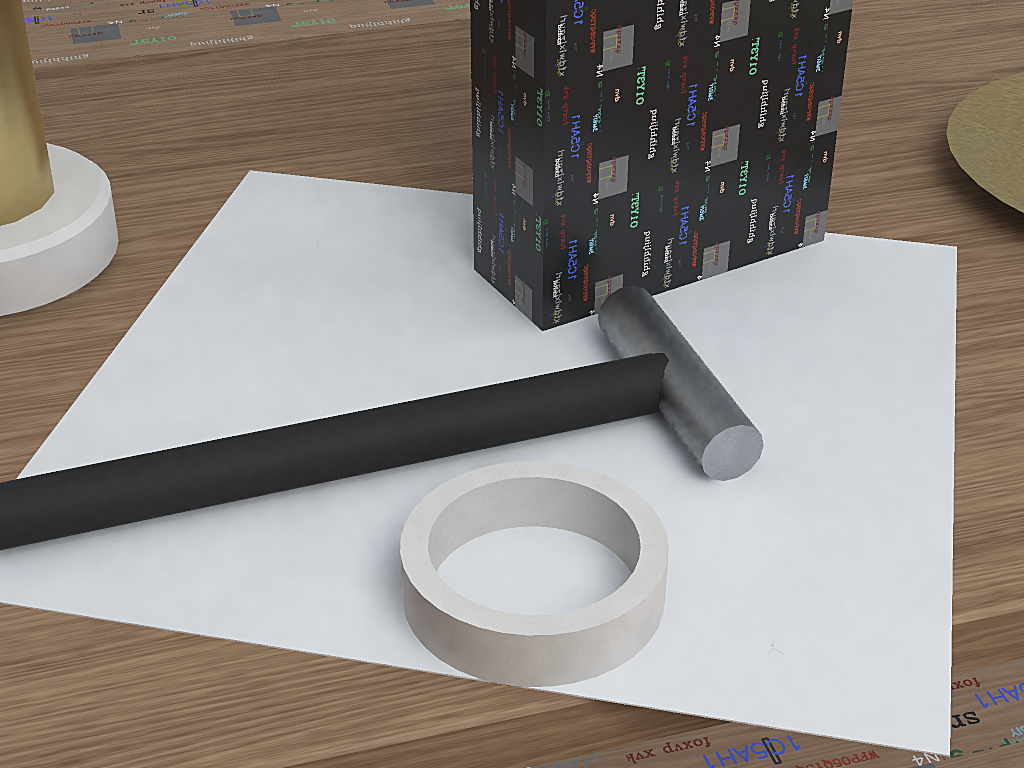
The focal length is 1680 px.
please estimate depth for the hammer at pixel (406, 435)
(in cm)
65.9 centimetres

How far into the scene is the point at (642, 407), counting from the camera (cm)?
69.0 centimetres

Distance from camera: which is greater, the point at (217, 433) or the point at (604, 638)?
The point at (217, 433)

Guess how far the point at (635, 338) is from the lens. (in cm)
71.3 centimetres

What's the range from the camera to the point at (559, 284) (cm)?
74.8 centimetres

